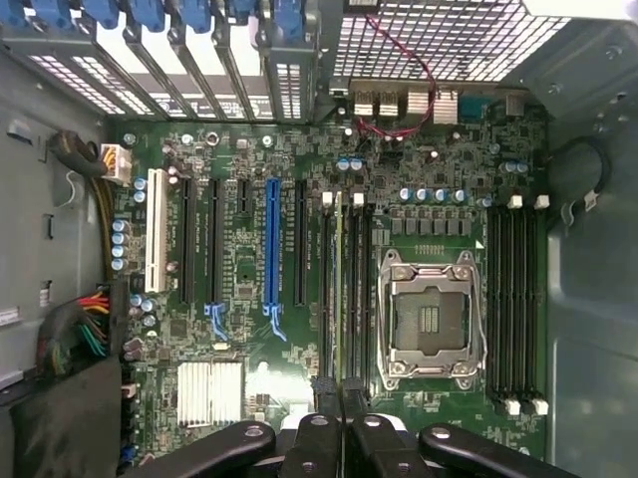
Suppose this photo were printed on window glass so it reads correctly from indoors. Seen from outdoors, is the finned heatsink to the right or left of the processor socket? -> Right
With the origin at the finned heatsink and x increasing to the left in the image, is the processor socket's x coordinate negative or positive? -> Negative
